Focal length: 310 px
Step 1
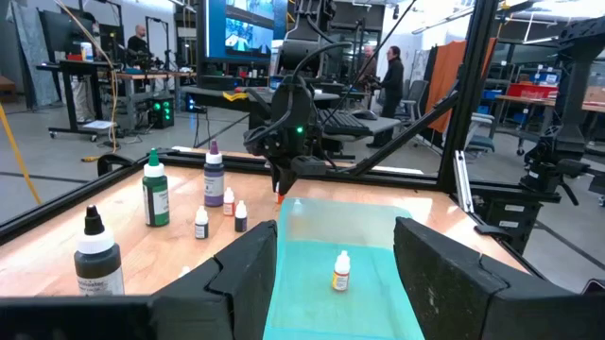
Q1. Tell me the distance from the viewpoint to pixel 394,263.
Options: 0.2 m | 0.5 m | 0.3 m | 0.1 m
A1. 0.5 m

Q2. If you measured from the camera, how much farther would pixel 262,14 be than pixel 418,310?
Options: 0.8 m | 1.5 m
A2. 1.5 m

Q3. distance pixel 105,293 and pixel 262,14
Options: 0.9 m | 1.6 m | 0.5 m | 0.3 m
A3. 1.6 m

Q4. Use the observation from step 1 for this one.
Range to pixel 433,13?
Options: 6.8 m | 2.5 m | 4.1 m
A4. 4.1 m

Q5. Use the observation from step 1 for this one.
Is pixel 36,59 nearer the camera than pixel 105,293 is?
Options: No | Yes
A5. No

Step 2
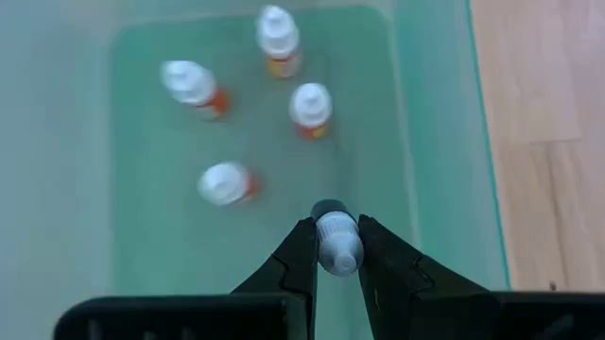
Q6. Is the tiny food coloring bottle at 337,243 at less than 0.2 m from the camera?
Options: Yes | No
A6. Yes

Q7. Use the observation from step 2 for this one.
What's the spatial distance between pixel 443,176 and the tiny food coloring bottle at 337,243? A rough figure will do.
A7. 0.1 m

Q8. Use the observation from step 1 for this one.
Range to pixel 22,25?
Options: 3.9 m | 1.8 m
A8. 3.9 m

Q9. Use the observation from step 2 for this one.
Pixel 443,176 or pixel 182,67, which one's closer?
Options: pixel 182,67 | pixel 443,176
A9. pixel 182,67

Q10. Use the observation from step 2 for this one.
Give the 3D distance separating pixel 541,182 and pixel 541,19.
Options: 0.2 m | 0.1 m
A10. 0.1 m

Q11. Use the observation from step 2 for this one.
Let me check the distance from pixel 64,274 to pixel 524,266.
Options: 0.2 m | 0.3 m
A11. 0.3 m

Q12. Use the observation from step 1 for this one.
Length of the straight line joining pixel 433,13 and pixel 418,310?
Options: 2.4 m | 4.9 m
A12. 4.9 m

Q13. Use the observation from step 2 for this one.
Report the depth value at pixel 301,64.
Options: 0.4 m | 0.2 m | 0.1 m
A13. 0.2 m

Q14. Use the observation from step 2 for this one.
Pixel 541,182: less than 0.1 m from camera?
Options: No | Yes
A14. No

